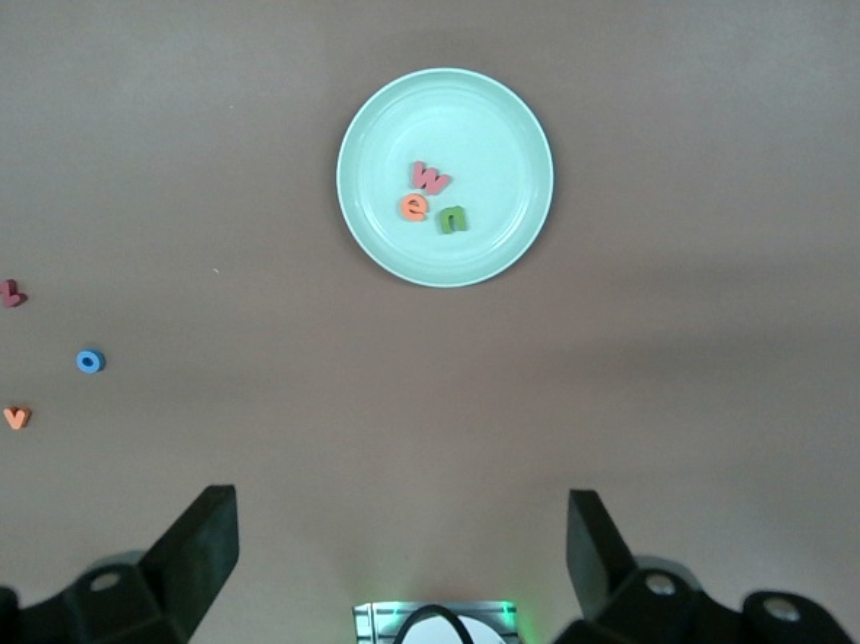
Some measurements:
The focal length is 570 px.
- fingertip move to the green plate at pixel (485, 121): 5cm right, 18cm up, 38cm forward
